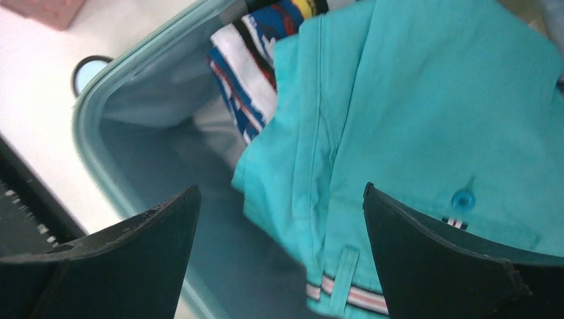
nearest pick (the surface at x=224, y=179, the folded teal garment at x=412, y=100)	the folded teal garment at x=412, y=100
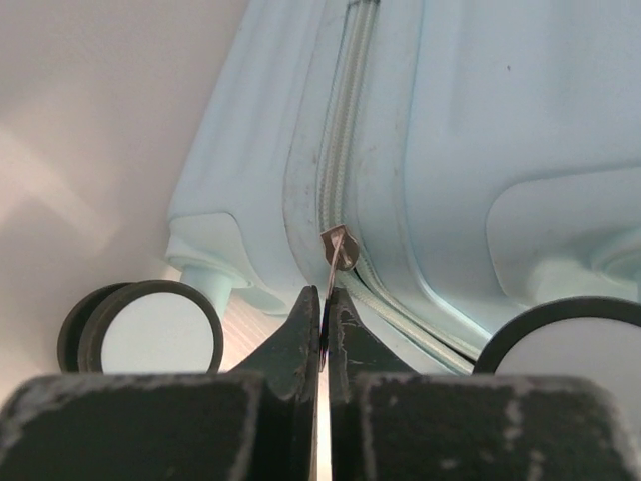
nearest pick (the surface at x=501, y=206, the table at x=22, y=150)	the surface at x=501, y=206
